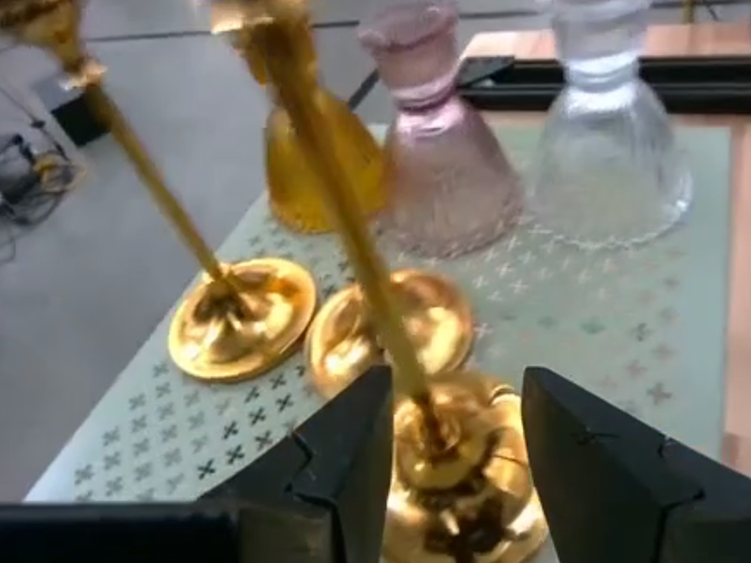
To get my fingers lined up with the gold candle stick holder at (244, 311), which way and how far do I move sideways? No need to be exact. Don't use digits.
Left by eight centimetres
